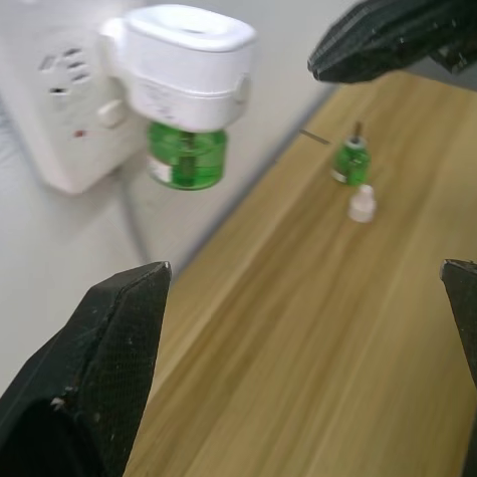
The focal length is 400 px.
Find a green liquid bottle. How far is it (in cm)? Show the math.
Location: (185, 160)
Edges: (149, 154), (224, 162)
Span in the image = √((224 - 149)² + (162 - 154)²) = 75 px
Real span ≈ 3.9 cm
Depth = focal length × real span / span in the image = 400 × 3.9 / 75 = 20.8 cm
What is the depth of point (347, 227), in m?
0.454
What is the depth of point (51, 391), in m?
0.057
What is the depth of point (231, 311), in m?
0.398
